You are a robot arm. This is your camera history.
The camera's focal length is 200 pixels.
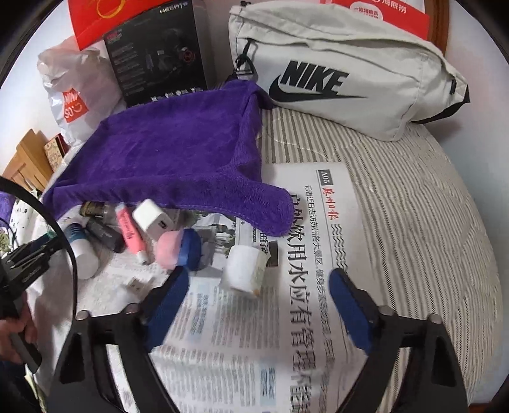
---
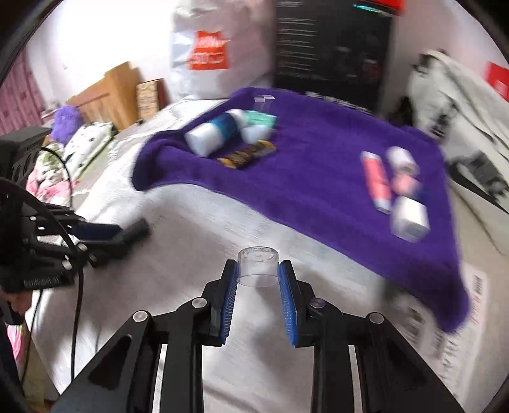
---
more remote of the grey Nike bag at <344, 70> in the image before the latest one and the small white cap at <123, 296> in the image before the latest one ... The grey Nike bag.
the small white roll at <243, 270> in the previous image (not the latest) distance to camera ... 5.1 inches.
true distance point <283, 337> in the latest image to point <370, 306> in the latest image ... 2.9 inches.
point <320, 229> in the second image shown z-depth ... 5.7 inches.
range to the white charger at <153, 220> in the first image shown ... 6.0 inches.
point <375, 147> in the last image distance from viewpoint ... 9.0 inches.
